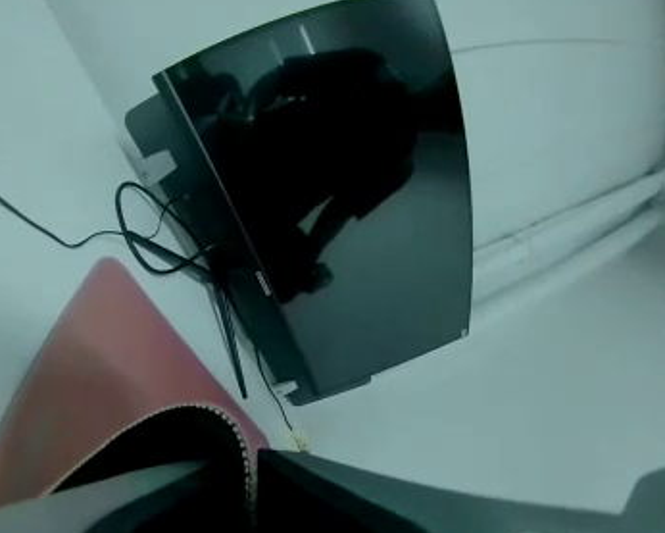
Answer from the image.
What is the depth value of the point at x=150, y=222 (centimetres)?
about 35.5 centimetres
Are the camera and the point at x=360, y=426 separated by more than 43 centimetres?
yes
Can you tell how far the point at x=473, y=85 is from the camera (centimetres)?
about 64.2 centimetres
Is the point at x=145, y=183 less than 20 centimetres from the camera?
no
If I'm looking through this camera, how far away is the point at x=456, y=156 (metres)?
about 0.441 metres
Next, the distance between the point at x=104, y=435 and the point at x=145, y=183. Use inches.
about 14.7 inches
